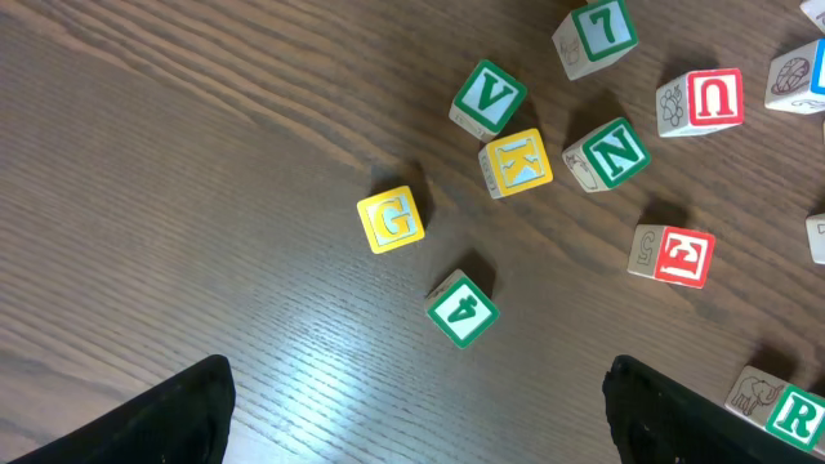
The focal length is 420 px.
Operator: Given the gripper's current pointing direction, how far ahead of the fingertips is the yellow cube at pixel (x=388, y=212)?
Robot: 5.4 inches.
Operator: Quick one: lateral offset from the jaws to the yellow cube at pixel (x=388, y=212)?
Robot: 0.6 inches left.
